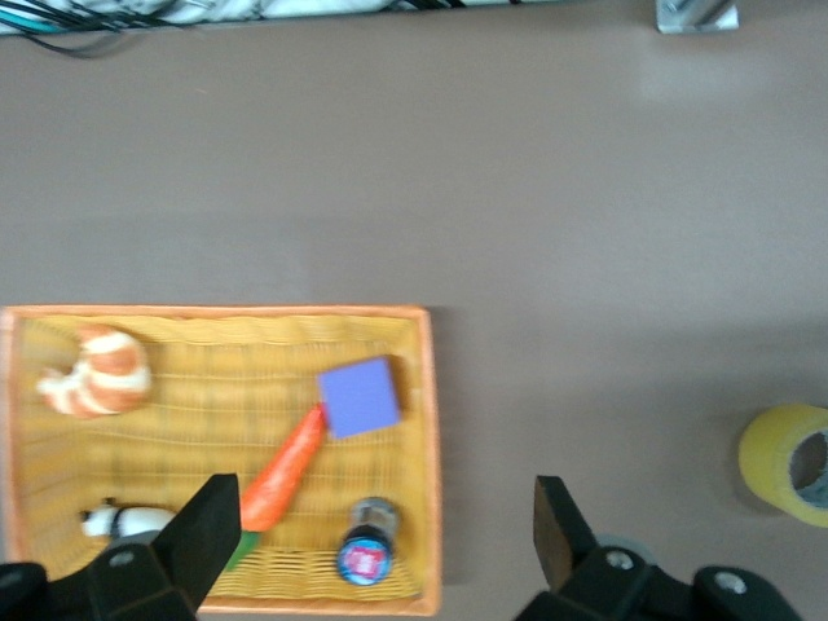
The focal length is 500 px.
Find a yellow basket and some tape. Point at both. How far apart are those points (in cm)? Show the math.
Yellow basket: at (234, 369), depth ~ 51.4 cm
Tape: at (771, 440), depth ~ 47.8 cm
Gap in the image plane ~ 53.2 cm
Depth gap = 51.4 - 47.8 = 3.6 cm
Straight-line distance = sqrt(gap in the image plane**2 + depth gap**2) = sqrt(53.2**2 + 3.6**2) = 53.3 cm
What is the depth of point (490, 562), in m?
0.52
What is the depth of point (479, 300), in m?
0.52
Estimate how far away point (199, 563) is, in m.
0.12
